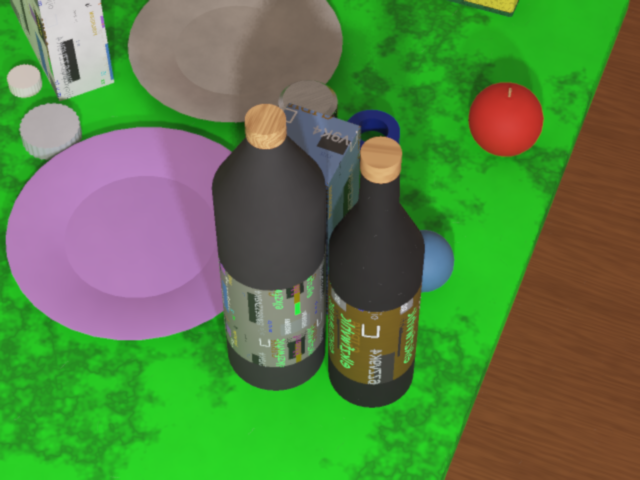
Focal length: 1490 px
Operator: Can you tell how far the cap at (24,81) is from the camera in metres? Answer in JSON.
Robot: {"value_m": 1.5}
Operator: How far from the camera would you say the plate at (122,234) is in metres? Answer in JSON.
Robot: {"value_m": 1.4}
Operator: Estimate the distance from the camera to the surface at (68,445). Report lengths in metres. Answer in JSON.
Robot: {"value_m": 1.3}
